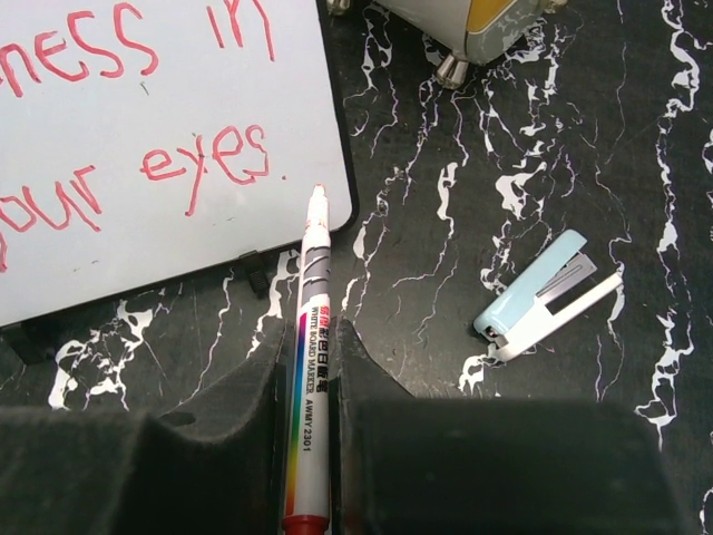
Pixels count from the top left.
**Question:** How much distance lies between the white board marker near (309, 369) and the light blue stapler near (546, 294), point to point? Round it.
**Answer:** 0.26 m.

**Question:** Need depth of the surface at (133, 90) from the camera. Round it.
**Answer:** 0.26 m.

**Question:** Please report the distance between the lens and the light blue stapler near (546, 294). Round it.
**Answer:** 0.34 m.

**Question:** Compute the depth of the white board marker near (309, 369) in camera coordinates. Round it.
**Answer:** 0.12 m.

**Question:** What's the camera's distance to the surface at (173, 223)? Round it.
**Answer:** 0.31 m.

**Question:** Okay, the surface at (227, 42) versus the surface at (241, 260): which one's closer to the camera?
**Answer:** The surface at (227, 42).

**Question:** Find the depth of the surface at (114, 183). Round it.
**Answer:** 0.28 m.

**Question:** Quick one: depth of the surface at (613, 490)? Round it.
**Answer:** 0.03 m.

